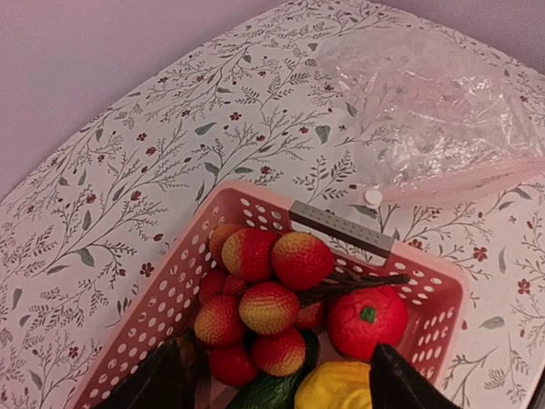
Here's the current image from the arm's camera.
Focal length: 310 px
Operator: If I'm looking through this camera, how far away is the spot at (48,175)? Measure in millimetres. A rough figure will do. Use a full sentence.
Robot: Seen from the camera, the spot at (48,175) lies at a depth of 419 millimetres.
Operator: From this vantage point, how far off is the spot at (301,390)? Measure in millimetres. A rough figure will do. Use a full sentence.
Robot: The distance between the lens and the spot at (301,390) is 195 millimetres.
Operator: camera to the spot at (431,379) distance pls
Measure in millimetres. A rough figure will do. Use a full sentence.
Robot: In camera coordinates, the spot at (431,379) has a depth of 162 millimetres.
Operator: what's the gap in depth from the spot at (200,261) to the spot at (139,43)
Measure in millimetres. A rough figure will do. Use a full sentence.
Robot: The depth of the spot at (139,43) minus the depth of the spot at (200,261) comes out to 222 millimetres.
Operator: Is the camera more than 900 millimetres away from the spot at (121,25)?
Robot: nope
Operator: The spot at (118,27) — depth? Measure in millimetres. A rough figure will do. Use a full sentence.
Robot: Relative to the camera, the spot at (118,27) sits at a depth of 431 millimetres.
